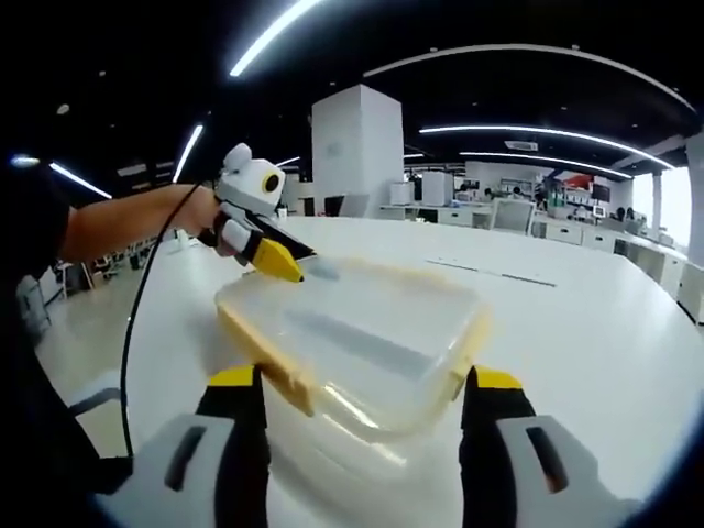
- Find the depth of the spot at x=341, y=219.
- ~1.36 m.
- Looking at this photo, what's the depth of the spot at x=480, y=254?
- ~0.55 m.
- Need depth of the spot at x=517, y=221 from the camera.
- ~1.75 m.
- In this picture, how far from the camera is the spot at x=413, y=464?
- ~0.10 m.
